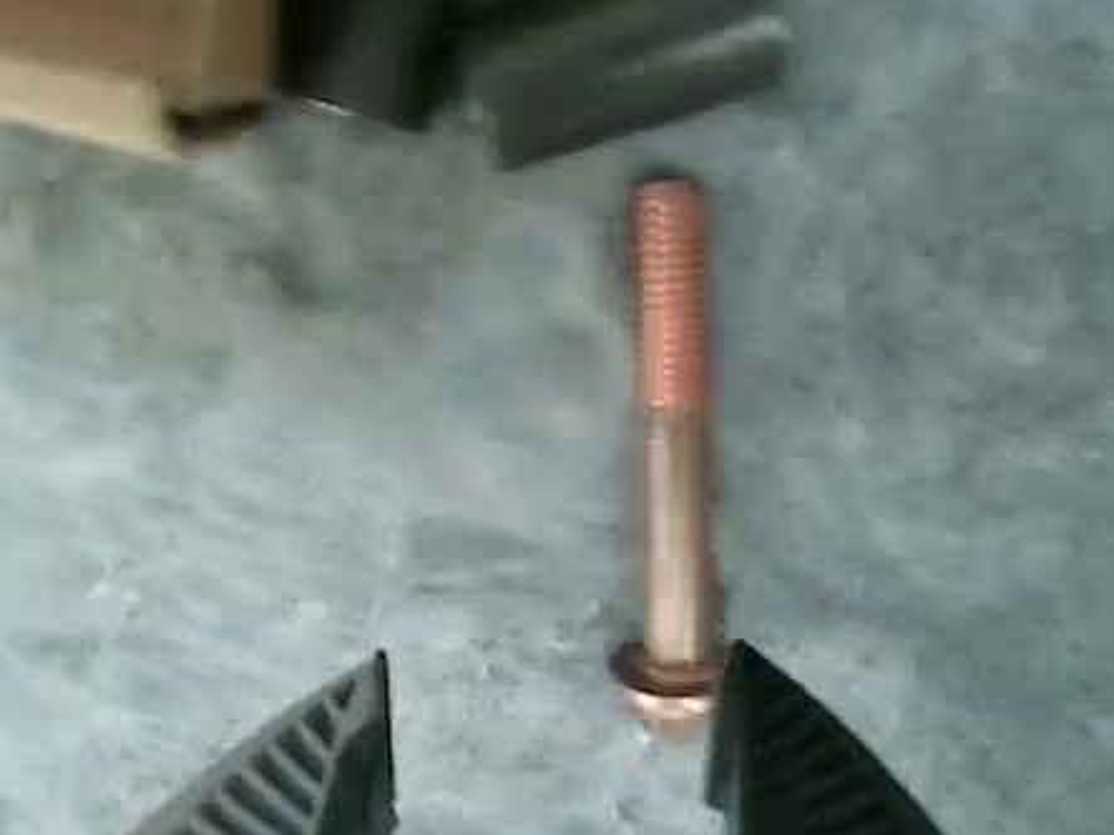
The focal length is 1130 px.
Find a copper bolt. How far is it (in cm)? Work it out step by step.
Location: (672, 436)
Edge pixels: (667, 177), (667, 720)
Size in the image = 720 - 177 = 543 px
Actual size ≈ 8.5 cm
Depth = focal length * actual size / size in the image = 1130 * 8.5 / 543 = 17.7 cm
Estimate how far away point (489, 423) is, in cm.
17.9
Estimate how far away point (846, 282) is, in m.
0.17
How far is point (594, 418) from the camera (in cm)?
17.8
